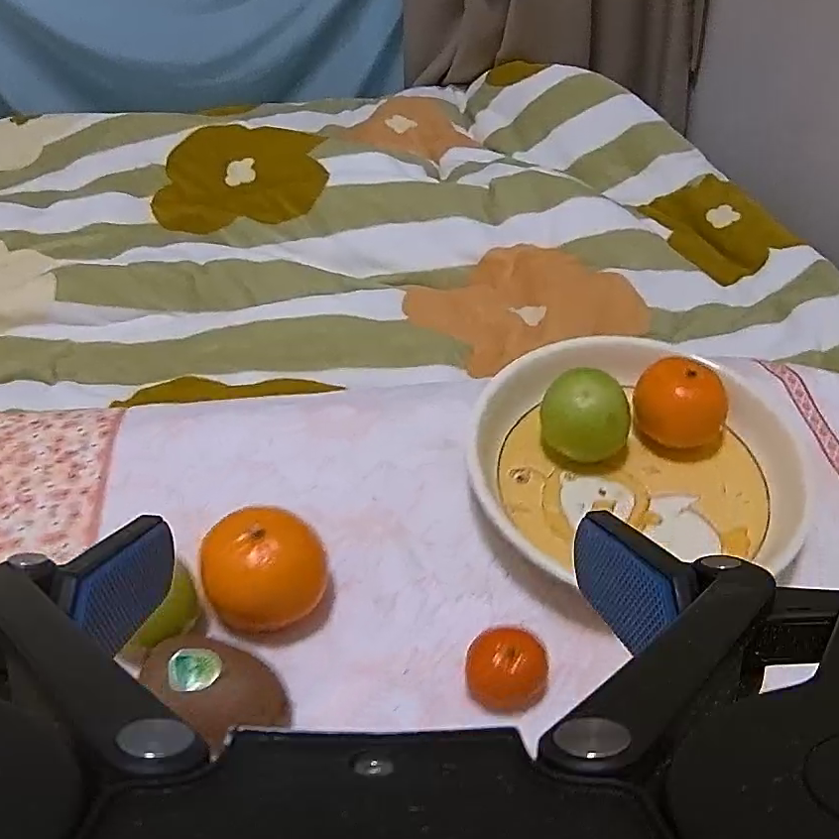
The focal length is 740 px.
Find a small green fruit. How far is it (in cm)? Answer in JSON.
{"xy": [586, 419], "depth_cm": 38.8}
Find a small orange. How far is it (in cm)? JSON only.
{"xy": [680, 401], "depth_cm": 39.5}
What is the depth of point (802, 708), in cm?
5.9
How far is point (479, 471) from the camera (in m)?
0.371
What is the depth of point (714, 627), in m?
0.081
